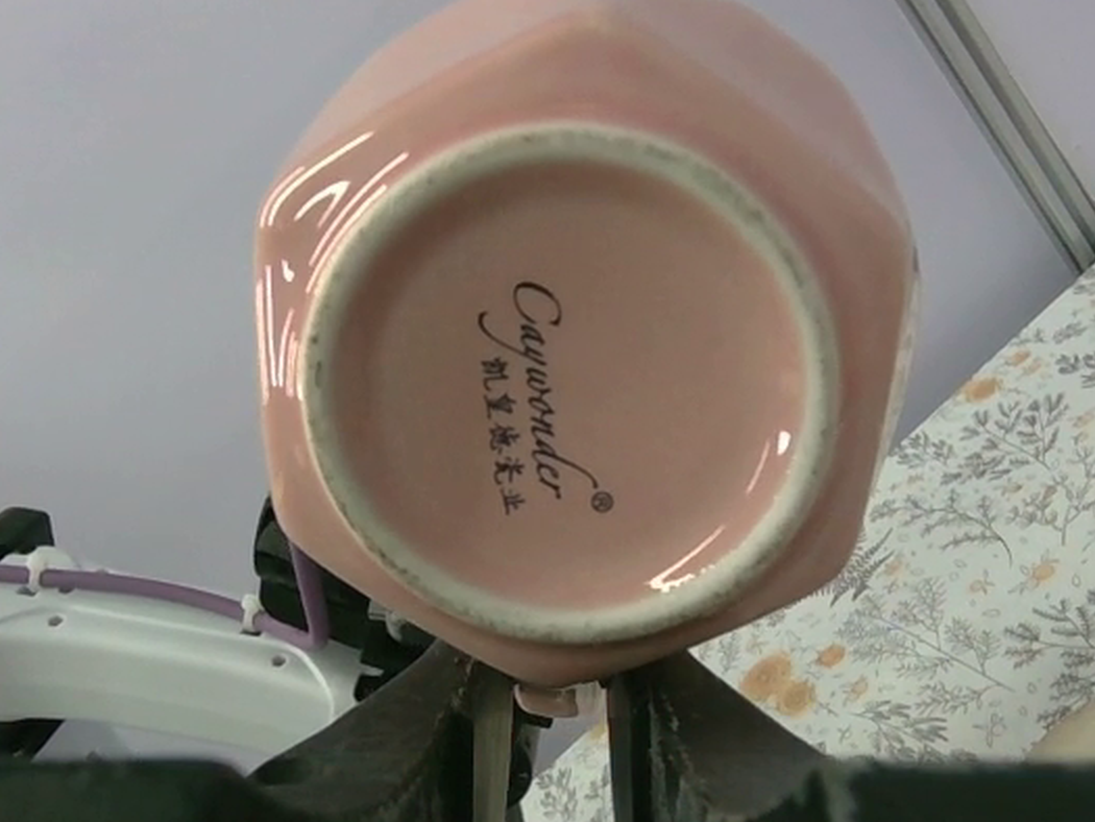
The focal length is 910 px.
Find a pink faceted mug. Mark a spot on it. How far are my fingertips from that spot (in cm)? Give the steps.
Where the fingertips would meet: pixel (560, 603), depth ≈ 14.9 cm
Pink faceted mug: pixel (585, 247), depth ≈ 7.7 cm
Forward = object depth - fingertip depth = 7.7 - 14.9 = -7.2 cm
Right of the fingertips ≈ 0.2 cm
Down from the fingertips ≈ -3.9 cm
Straight-line distance = sqrt(forward^2 + right^2 + down^2) = sqrt((-7.2)^2 + 0.2^2 + (-3.9)^2) = 8.2 cm
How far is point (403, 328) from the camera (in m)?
0.080
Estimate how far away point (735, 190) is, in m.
0.076
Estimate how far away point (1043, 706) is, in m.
0.472
